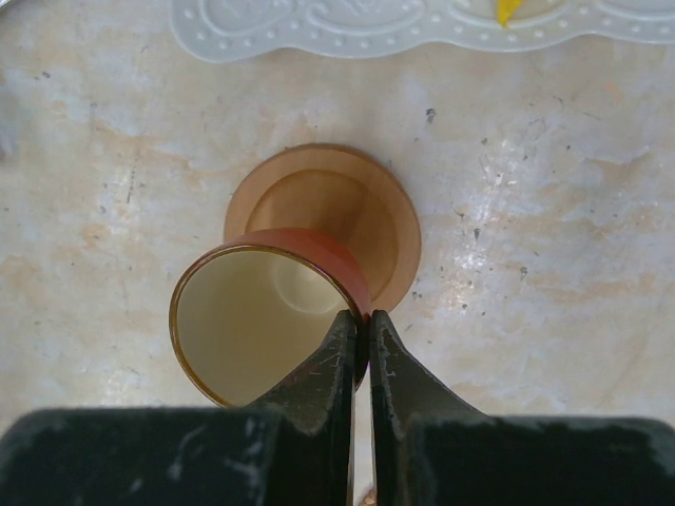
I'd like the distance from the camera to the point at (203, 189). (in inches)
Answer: Maybe 8 in.
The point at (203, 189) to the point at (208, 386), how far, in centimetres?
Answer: Somewhere around 10 cm.
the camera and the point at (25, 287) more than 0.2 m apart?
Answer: yep
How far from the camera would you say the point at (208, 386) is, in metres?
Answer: Looks like 0.15 m.
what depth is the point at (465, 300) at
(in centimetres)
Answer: Roughly 22 cm.
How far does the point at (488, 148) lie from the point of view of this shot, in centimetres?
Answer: 19 cm, roughly.
